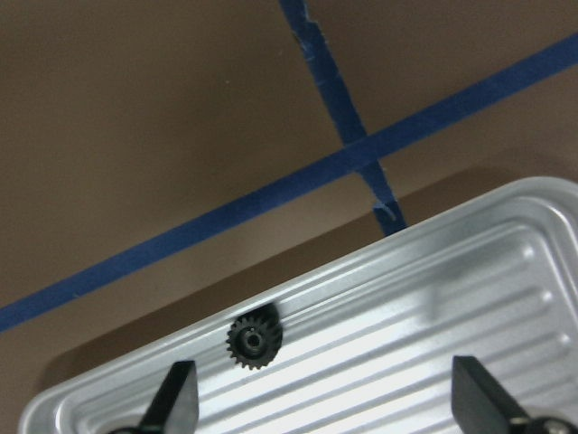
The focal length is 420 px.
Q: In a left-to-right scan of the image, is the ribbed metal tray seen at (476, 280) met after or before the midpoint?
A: after
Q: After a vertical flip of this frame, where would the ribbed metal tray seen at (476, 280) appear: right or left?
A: right
